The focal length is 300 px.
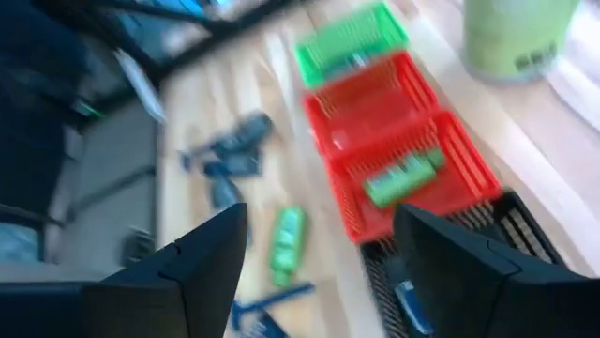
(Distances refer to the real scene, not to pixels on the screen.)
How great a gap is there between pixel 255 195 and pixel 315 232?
4.65 inches

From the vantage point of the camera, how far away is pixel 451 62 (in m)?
0.432

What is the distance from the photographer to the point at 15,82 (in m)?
0.701

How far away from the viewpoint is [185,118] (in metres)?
0.634

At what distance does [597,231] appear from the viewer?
285 mm

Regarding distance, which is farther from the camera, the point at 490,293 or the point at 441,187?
the point at 441,187

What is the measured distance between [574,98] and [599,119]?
0.115 feet

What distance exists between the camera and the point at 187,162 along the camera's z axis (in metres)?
0.559

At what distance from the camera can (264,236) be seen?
430 mm

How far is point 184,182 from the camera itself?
0.547m

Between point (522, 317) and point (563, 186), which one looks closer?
point (522, 317)

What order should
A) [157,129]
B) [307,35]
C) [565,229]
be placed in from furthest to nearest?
[157,129]
[307,35]
[565,229]

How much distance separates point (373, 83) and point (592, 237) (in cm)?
29.4

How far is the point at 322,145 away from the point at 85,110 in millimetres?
692

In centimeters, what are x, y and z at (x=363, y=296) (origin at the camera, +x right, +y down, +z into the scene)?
(7.3, 14.4, 34.4)

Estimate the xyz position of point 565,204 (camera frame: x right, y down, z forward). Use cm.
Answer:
(26.9, 3.6, 30.4)

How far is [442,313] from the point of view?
0.088 m
